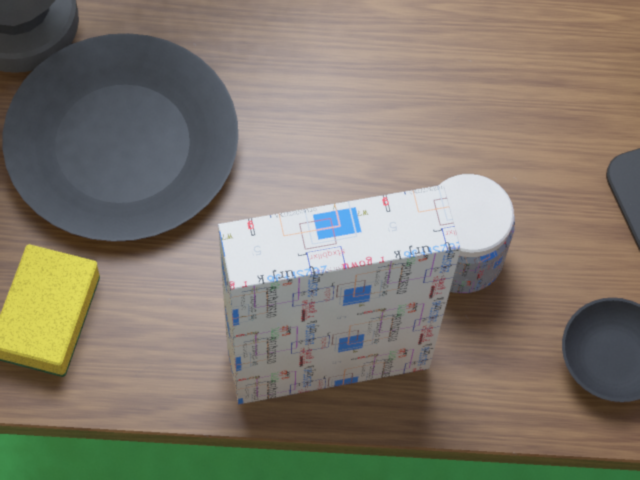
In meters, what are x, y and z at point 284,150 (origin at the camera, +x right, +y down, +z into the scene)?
(-0.036, -0.092, 1.633)

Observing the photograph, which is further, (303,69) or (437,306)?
(303,69)

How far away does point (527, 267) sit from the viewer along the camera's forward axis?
158.6 centimetres

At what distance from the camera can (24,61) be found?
1.641m

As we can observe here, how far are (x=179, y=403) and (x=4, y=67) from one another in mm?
409

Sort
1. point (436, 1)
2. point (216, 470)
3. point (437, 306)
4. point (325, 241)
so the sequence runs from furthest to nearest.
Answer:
point (216, 470)
point (436, 1)
point (437, 306)
point (325, 241)

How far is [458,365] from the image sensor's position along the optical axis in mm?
1541

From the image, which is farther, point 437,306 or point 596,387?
point 596,387

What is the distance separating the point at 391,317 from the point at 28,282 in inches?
14.52

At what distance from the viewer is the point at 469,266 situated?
1.506m

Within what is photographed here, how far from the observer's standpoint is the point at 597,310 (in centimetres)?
155.0

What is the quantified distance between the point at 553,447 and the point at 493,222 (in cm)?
22.1

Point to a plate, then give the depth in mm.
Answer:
[120, 137], 1630 mm

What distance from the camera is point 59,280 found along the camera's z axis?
152.8 centimetres

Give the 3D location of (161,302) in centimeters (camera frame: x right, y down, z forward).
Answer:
(-15.5, 6.1, 156.0)

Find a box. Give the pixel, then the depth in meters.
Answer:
(336,292), 1.312 meters

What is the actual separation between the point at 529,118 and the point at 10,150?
53.4 cm

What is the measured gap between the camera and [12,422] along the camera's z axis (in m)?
1.505

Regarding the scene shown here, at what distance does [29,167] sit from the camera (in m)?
1.601
